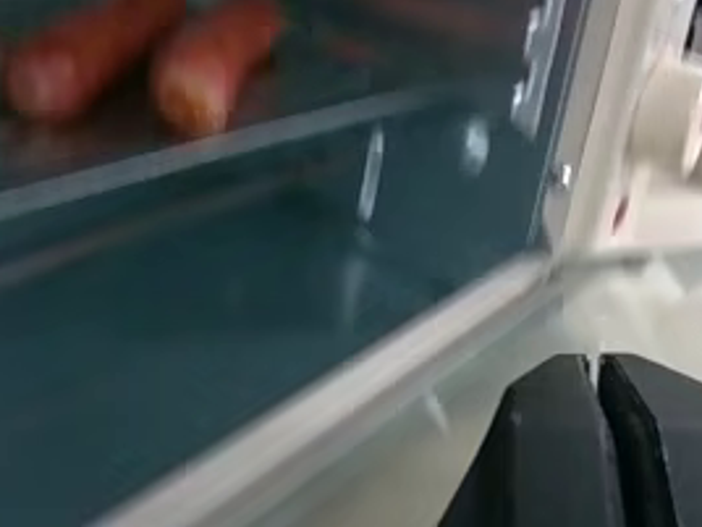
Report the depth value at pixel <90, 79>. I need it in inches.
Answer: 12.4 inches.
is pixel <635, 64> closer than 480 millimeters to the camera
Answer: Yes.
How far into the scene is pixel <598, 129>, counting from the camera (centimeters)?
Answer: 35.8 centimeters.
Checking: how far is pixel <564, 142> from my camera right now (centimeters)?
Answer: 36.5 centimeters.
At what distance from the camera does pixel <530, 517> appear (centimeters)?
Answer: 6.6 centimeters.
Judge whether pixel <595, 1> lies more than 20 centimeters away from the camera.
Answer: Yes.
